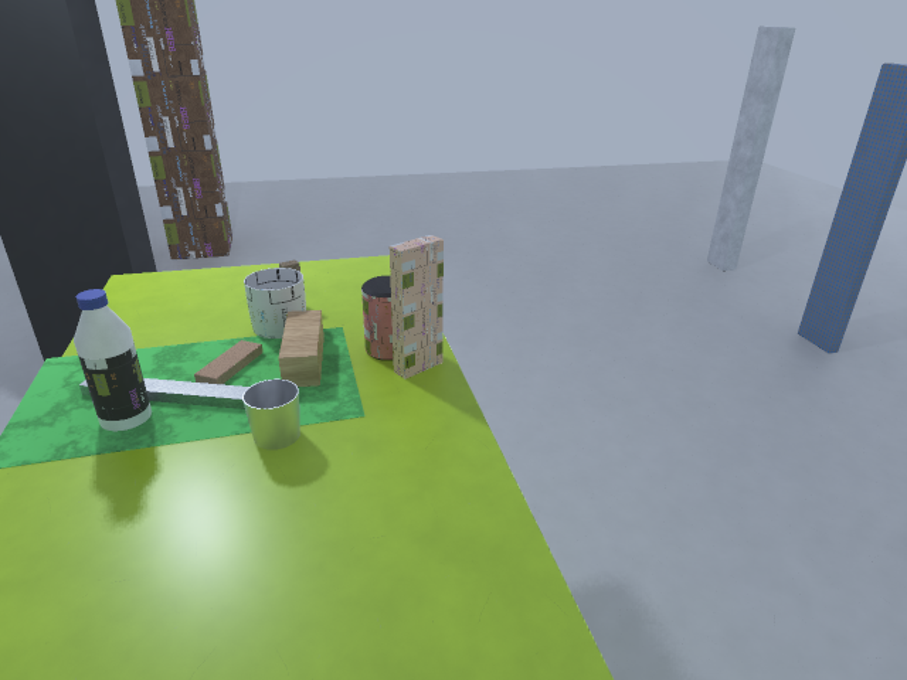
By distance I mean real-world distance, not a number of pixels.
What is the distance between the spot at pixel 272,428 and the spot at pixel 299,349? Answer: ~6.3 inches
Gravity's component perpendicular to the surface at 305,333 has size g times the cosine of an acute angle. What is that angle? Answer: ~0 deg
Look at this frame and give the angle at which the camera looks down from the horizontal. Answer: ~28 deg
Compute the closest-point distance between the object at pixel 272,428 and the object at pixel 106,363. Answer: ~5.6 inches
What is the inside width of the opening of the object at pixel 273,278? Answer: ~3.5 inches
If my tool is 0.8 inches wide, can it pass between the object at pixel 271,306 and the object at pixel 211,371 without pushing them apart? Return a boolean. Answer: true
